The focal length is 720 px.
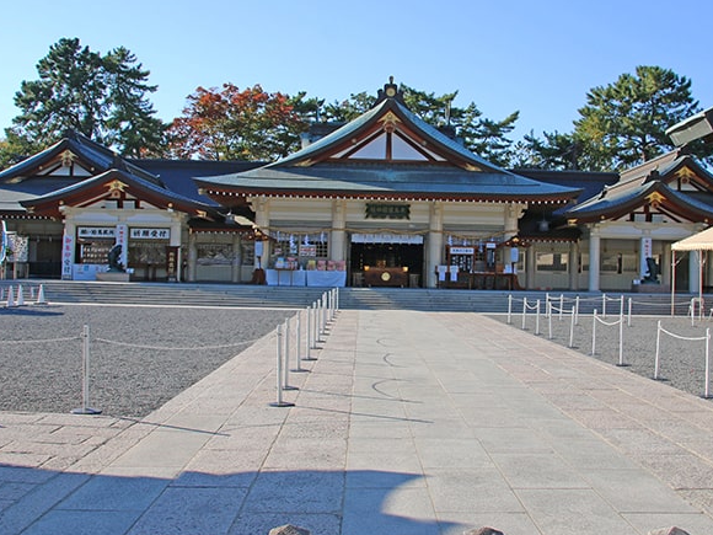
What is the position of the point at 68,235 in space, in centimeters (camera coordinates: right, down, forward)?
(-1234, -141, 3224)

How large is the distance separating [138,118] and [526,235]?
3210 cm

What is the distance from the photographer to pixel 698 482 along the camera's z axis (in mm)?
5014

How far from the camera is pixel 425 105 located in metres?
51.1

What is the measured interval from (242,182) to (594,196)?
62.5 ft

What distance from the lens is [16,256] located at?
33866mm

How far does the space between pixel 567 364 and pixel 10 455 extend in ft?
26.2

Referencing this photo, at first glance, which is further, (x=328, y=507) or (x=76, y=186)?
(x=76, y=186)

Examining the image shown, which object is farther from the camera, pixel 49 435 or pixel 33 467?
pixel 49 435

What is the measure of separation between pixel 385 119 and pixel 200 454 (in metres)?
26.8

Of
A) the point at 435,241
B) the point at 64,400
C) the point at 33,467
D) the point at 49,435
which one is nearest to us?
the point at 33,467

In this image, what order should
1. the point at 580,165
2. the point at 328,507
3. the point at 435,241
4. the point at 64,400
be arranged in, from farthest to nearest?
the point at 580,165
the point at 435,241
the point at 64,400
the point at 328,507

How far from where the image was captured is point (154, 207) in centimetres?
3216

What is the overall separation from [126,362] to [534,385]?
613 centimetres

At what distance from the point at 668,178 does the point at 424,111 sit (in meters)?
22.3

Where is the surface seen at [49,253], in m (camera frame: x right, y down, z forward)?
(-14.53, -0.68, 35.78)

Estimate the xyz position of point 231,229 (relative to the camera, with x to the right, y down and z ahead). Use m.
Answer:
(-5.52, -1.72, 32.81)

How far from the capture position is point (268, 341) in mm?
14238

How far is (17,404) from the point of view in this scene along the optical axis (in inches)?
317

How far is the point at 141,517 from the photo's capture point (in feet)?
14.7

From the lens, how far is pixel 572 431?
663 centimetres

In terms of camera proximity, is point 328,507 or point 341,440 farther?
point 341,440

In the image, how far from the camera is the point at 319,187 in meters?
29.1
